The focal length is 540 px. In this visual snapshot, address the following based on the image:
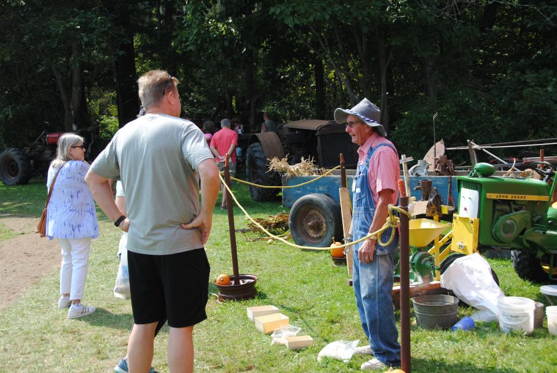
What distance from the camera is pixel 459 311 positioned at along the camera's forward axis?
186 inches

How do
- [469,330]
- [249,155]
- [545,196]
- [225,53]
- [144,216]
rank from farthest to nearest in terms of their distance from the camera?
[225,53], [249,155], [545,196], [469,330], [144,216]

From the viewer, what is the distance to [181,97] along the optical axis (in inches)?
912

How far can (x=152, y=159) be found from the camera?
9.64ft

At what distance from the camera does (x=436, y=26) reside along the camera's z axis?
13.6 meters

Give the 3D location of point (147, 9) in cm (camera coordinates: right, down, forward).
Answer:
(-524, -706, 2141)

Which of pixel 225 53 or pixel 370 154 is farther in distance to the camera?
pixel 225 53

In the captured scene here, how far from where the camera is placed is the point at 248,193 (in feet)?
43.8

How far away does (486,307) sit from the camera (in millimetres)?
4426

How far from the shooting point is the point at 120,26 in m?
19.4

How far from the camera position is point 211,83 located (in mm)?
22750

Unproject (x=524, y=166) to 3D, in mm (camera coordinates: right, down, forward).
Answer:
(3369, -278, 7340)

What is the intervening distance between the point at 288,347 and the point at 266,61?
50.7ft

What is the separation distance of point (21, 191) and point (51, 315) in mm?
11794

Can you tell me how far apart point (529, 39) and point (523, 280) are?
1215 centimetres

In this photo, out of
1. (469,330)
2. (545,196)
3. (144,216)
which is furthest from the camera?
(545,196)

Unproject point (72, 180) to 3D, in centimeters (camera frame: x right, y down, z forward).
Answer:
(-201, -6, 523)

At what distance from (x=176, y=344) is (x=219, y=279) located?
2.45 meters

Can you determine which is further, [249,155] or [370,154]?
[249,155]

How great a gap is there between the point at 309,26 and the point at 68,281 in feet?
35.8

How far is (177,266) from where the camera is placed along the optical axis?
9.66ft

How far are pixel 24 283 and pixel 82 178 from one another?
2.10 m

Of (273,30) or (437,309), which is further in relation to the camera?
(273,30)
